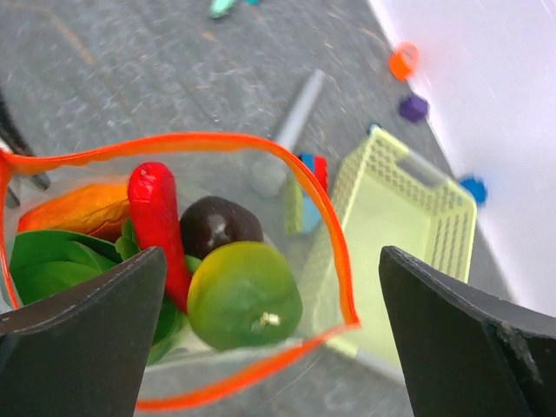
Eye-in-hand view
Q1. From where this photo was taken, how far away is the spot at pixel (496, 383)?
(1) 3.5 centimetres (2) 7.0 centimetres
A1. (2) 7.0 centimetres

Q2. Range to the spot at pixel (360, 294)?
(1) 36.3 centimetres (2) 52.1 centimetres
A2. (2) 52.1 centimetres

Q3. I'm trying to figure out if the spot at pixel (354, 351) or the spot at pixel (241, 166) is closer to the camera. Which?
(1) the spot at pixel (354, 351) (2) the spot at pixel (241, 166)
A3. (1) the spot at pixel (354, 351)

